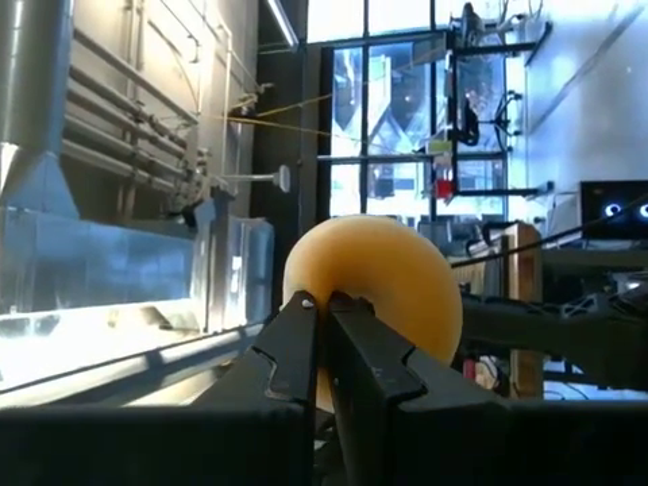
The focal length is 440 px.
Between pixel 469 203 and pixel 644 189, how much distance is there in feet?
7.14

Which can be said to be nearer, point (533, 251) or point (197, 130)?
point (533, 251)

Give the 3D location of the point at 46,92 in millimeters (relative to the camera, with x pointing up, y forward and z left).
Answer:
(612, 1681, 1127)

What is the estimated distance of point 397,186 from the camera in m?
4.26

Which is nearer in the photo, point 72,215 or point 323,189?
point 72,215

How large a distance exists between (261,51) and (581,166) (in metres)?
3.34

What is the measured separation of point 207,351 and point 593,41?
307.2cm

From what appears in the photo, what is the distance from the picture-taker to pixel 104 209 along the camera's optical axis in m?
2.62

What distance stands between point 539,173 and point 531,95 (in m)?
0.78

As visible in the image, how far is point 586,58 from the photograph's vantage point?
295.3cm

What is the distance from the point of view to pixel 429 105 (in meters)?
4.26

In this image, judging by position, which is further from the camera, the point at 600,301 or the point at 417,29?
the point at 417,29

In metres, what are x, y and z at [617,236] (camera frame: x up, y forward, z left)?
(0.024, 1.823, -1.150)

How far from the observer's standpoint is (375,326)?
8.6 cm

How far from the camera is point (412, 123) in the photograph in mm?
4298

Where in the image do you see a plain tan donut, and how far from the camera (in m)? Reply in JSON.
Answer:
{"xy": [389, 292], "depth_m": 0.108}

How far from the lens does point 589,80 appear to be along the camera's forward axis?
2988mm

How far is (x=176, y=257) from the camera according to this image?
2737 mm
